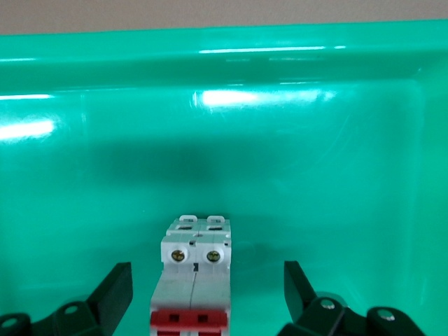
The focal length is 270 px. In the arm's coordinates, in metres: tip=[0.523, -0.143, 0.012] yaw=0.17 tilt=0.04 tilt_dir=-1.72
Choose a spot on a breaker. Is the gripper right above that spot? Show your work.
Breaker: at (194, 281)
Spot straight below the gripper: (207, 267)
Offset right in the image ~ -0.004 m
Offset up in the image ~ 0.011 m (measured parallel to the ground, though from here the point appears below the landing spot)
Image right, in the arm's axes = (cos(yaw), sin(yaw)) = (cos(0.17), sin(0.17)) = (0.986, 0.169)
Image up, in the arm's axes = (-sin(yaw), cos(yaw)) = (-0.169, 0.986)
Move = offset right * image right + offset up * image up = -0.004 * (0.986, 0.169) + 0.011 * (-0.169, 0.986) = (-0.006, 0.010) m
Target = tip + move = (0.523, -0.143) + (-0.006, 0.010) = (0.517, -0.133) m
Length of the move = sqrt((-0.006)**2 + 0.010**2) = 0.012 m
Lined up (within 0.02 m)? 0.012 < 0.02, so yes
